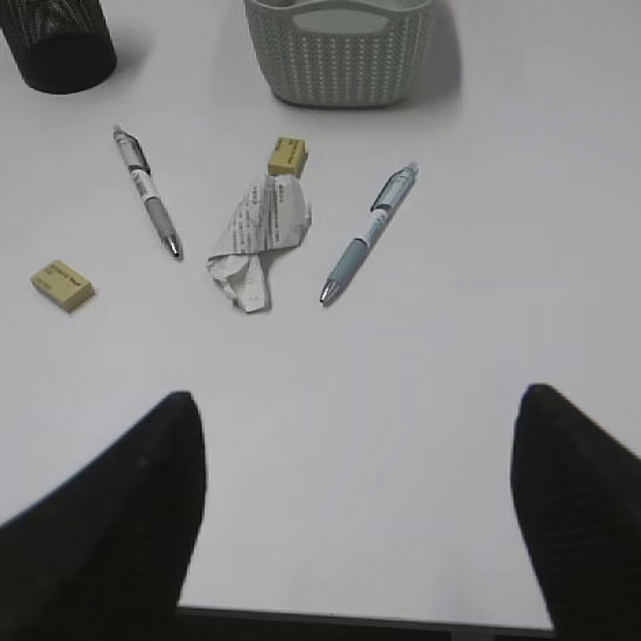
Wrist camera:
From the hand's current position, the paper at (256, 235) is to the left.
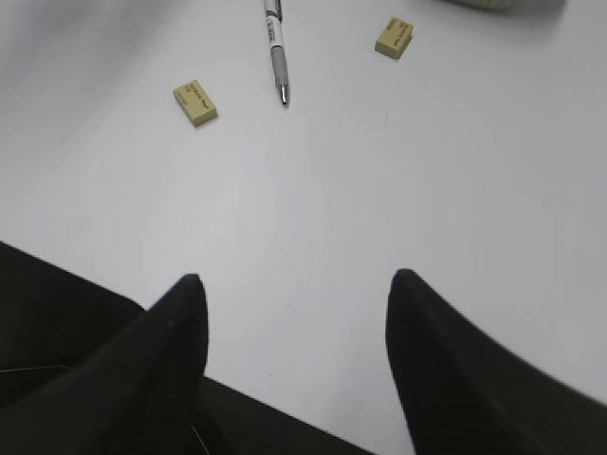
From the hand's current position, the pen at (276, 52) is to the left.
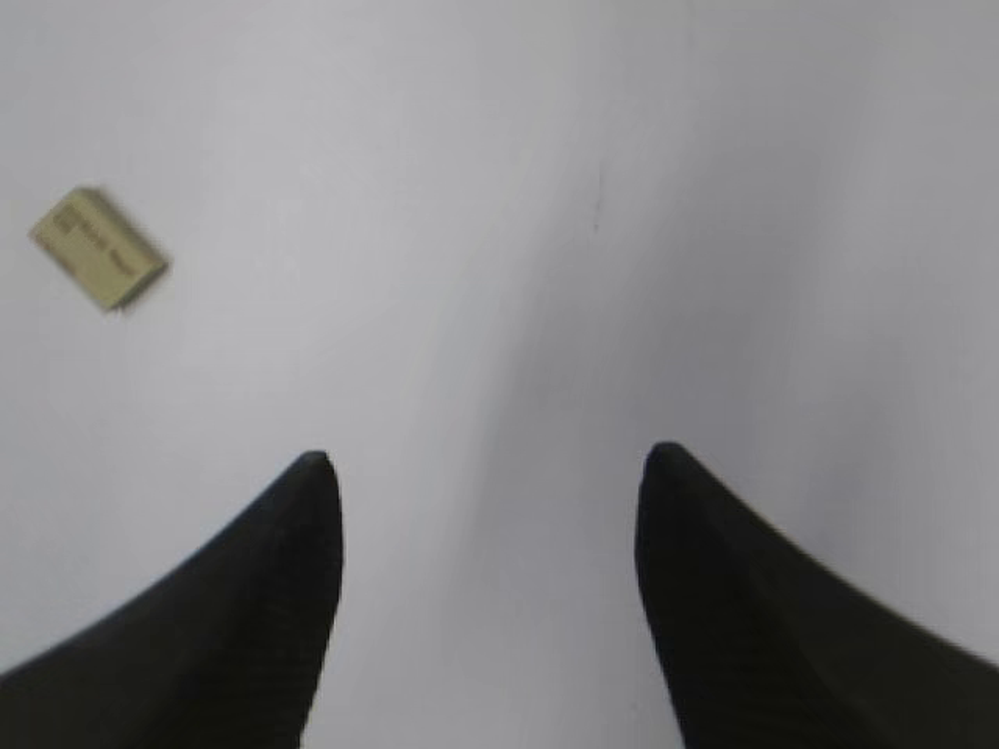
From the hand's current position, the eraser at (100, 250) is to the left.
